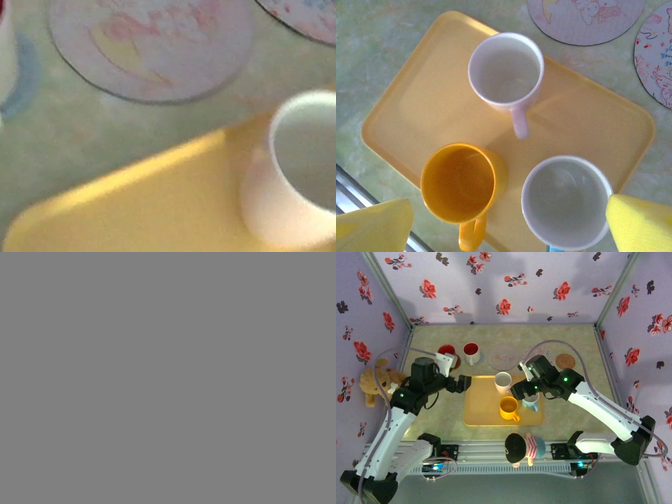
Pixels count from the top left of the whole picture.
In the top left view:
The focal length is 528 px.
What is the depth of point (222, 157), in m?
0.40
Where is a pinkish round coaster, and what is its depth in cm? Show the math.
Location: (150, 20)
Endpoints: (47, 23), (255, 23)
Size in the image = 255 − 47 = 208 px
Actual size ≈ 18.4 cm
Depth = focal length × actual size ÷ size in the image = 528 × 18.4 ÷ 208 = 46.7 cm
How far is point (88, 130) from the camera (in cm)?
39.8
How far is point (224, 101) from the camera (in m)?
0.43
